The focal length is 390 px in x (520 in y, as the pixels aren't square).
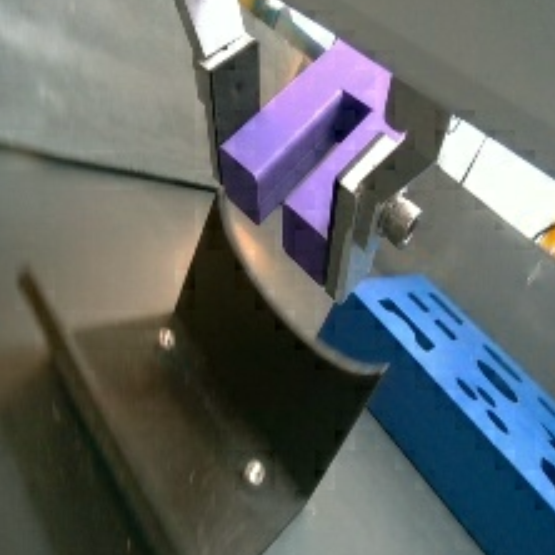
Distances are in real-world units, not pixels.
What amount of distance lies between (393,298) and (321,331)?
0.078 metres

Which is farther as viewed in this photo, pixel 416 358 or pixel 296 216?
pixel 416 358

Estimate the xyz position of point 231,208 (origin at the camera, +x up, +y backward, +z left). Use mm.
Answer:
(60, -455, 54)

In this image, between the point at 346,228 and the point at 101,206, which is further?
the point at 101,206

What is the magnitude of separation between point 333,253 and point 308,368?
0.085 meters

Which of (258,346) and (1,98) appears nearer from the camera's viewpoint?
(258,346)

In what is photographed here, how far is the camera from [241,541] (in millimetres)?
164

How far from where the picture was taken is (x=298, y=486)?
20.2 cm

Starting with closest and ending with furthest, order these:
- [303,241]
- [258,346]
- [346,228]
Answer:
[346,228]
[303,241]
[258,346]

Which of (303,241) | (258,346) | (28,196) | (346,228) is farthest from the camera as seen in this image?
(28,196)

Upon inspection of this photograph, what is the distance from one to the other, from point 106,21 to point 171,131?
0.306 ft

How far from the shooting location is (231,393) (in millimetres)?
223

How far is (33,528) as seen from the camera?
0.433 ft

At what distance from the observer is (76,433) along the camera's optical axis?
0.164 meters

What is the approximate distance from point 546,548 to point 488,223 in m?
0.380

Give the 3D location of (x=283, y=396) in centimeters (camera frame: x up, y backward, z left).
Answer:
(-4.7, -20.5, -0.3)

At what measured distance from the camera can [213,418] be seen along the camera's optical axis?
0.204m

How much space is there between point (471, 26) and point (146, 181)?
0.358 meters

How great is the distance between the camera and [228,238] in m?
0.223

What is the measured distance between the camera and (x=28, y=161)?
291 mm

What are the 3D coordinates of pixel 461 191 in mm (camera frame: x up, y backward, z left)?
(94, -574, -267)

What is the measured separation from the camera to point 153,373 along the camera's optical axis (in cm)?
20.2

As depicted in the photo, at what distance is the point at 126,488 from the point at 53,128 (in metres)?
0.265
